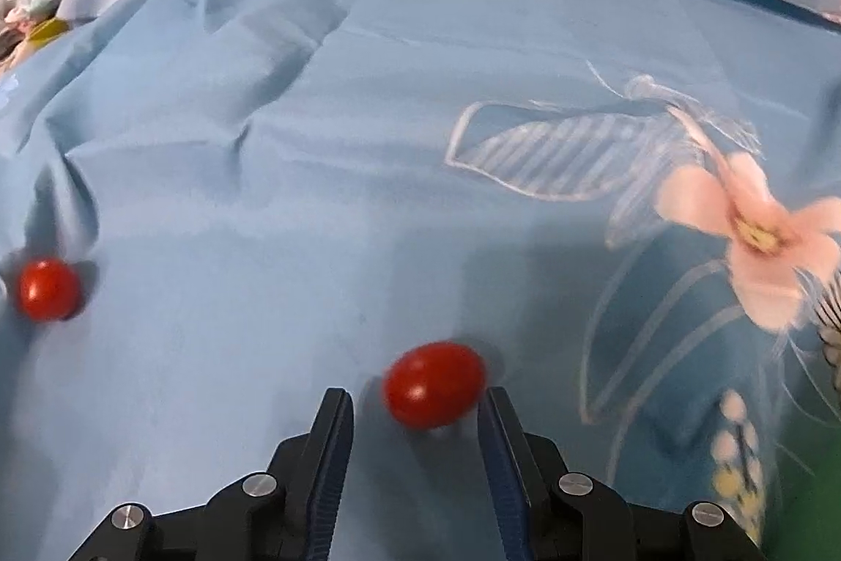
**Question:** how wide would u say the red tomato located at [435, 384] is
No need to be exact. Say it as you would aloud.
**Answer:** Twenty-nine millimetres

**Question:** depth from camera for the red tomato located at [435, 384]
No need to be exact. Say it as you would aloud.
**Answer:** One hundred seventeen millimetres

